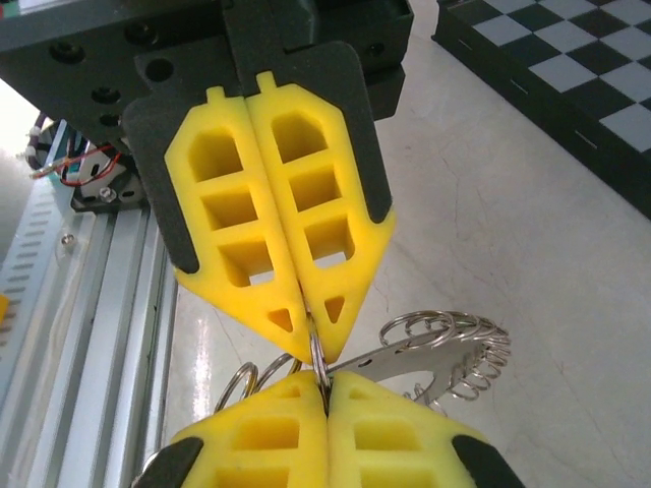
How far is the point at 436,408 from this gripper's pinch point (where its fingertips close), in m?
0.18

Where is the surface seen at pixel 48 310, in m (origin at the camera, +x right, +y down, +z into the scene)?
(-0.207, 0.049, 0.301)

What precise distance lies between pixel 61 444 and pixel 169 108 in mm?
262

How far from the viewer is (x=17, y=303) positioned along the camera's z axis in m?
0.31

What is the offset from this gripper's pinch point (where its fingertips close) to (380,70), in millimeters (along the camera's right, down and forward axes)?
(18, -92, 36)

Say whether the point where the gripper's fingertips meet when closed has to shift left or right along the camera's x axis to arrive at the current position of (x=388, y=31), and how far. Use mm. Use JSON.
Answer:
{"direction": "right", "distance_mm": 18}

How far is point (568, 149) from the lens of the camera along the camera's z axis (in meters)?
0.34

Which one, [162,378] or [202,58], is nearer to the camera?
[202,58]

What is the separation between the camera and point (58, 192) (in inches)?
14.36

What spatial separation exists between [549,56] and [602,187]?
0.13 meters

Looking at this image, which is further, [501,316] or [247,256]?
[501,316]

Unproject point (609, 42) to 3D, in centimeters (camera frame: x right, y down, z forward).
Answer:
(26.2, -18.4, 35.9)

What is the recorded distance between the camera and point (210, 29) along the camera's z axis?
0.09 meters

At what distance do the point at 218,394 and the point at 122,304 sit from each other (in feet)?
0.35

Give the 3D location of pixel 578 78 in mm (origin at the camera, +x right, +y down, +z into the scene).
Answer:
(219, -142, 336)

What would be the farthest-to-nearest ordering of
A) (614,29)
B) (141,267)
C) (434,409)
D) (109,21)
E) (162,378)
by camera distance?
(614,29), (141,267), (162,378), (434,409), (109,21)

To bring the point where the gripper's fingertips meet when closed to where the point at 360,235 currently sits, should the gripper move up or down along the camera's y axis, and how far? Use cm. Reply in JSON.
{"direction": "up", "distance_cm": 3.7}

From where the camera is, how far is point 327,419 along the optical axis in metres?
0.07

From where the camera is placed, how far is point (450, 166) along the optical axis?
348mm

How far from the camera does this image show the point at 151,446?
0.812ft

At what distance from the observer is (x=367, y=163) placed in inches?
3.47

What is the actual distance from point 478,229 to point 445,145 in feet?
0.30

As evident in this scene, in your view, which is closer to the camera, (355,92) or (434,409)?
(355,92)

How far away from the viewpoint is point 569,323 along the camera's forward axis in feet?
0.87

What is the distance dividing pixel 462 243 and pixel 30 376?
32.5cm

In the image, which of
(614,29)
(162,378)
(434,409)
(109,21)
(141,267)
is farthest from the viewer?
(614,29)

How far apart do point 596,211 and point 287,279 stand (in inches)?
12.49
